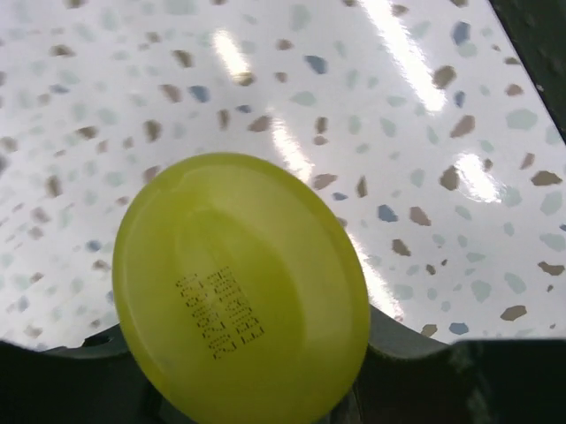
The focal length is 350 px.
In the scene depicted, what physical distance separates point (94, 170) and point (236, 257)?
1.048 ft

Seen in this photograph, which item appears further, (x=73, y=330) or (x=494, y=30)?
(x=73, y=330)

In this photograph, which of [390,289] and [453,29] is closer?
[453,29]

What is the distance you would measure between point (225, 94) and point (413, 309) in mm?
249

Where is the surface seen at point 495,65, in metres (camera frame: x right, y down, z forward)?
(0.152, -0.110, 0.251)

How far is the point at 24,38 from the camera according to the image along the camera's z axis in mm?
315

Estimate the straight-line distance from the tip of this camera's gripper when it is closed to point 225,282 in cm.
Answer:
7.8

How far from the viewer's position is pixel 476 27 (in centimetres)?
24.8

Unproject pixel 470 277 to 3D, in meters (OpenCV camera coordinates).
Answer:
(0.153, 0.053, 0.288)

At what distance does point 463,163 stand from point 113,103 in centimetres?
30.8

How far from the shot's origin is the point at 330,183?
0.293 metres

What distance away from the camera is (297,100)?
283 millimetres

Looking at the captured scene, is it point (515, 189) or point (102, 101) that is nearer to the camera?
point (515, 189)

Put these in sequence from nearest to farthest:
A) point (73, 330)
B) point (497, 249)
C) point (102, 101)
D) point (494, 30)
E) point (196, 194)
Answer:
point (196, 194) → point (494, 30) → point (497, 249) → point (102, 101) → point (73, 330)

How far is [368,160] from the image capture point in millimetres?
283

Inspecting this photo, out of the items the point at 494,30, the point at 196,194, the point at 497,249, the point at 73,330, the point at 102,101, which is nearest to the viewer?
the point at 196,194

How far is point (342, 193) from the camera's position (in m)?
0.293

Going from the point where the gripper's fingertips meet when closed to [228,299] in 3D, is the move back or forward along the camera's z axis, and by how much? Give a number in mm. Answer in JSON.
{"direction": "back", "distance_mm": 78}

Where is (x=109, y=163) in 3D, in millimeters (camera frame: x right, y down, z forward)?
(-172, -49, 327)

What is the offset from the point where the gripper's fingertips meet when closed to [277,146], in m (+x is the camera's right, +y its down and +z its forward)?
(-0.002, -0.083, 0.146)

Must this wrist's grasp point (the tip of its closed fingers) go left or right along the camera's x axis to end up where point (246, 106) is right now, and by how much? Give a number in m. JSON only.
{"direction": "left", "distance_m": 0.028}

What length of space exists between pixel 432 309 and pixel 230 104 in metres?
0.249

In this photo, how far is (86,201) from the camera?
341mm

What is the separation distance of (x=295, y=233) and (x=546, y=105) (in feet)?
0.893

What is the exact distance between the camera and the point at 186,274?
7.2 centimetres

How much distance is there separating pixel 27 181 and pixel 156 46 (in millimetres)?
197

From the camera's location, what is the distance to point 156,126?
310 millimetres
